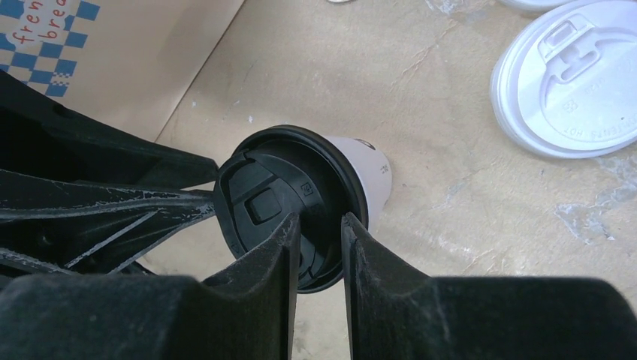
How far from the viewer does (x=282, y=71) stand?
0.281 m

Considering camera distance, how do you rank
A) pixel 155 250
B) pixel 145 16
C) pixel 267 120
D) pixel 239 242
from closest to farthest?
pixel 239 242
pixel 145 16
pixel 267 120
pixel 155 250

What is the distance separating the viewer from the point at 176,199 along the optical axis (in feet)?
0.543

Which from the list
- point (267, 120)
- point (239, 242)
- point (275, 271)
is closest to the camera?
point (275, 271)

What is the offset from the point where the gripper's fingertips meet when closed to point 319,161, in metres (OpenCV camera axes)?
(-0.001, -0.026, 0.005)

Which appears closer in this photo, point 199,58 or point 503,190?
point 503,190

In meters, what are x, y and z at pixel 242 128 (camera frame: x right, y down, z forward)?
(-0.079, -0.054, 0.311)

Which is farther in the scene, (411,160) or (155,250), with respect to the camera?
(155,250)

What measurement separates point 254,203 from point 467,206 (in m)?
0.160

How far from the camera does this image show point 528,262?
0.230 metres

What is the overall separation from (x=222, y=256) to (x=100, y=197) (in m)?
0.224

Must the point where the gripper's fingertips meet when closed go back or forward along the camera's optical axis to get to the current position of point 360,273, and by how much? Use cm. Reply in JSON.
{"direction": "back", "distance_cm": 6.7}

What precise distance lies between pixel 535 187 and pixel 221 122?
0.272 meters

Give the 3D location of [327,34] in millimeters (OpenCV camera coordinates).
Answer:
(2, -120, 259)

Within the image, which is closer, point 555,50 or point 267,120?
point 555,50

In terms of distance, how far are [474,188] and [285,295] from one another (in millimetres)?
189

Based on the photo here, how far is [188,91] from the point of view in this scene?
0.329 m

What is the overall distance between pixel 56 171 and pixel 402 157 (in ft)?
0.706

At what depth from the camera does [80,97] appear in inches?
10.22

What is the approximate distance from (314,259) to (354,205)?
0.105 feet

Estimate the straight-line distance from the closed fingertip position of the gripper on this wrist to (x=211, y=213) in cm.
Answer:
6.9

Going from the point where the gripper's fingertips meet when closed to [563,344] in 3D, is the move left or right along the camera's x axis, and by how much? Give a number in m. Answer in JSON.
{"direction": "right", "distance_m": 0.024}

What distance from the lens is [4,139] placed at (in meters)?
0.142

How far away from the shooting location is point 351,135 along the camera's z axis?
26.6 cm

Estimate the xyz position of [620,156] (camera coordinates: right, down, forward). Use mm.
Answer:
(181, -18, 198)

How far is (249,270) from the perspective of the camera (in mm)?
82

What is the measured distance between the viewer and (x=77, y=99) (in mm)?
259
